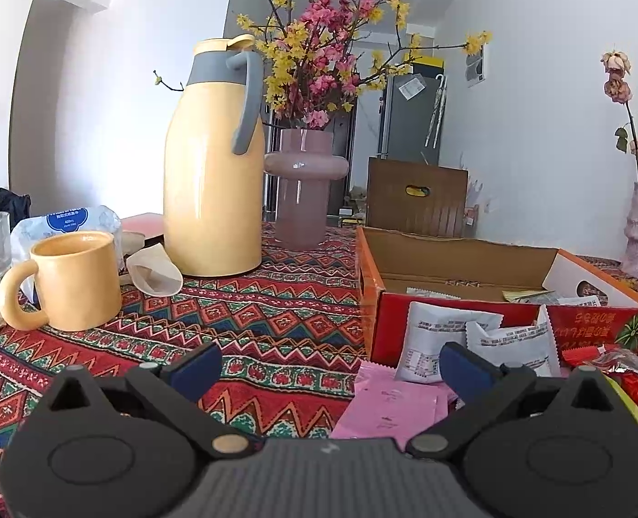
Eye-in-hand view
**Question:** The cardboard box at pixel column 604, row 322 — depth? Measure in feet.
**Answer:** 0.8

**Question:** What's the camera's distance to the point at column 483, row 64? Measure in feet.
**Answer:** 6.1

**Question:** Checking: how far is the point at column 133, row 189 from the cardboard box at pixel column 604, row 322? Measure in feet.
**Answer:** 10.1

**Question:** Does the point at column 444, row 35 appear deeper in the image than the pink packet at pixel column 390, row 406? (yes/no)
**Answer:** Yes.

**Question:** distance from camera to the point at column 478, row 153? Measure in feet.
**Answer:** 6.7

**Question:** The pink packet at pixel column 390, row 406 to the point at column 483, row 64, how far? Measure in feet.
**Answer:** 8.0

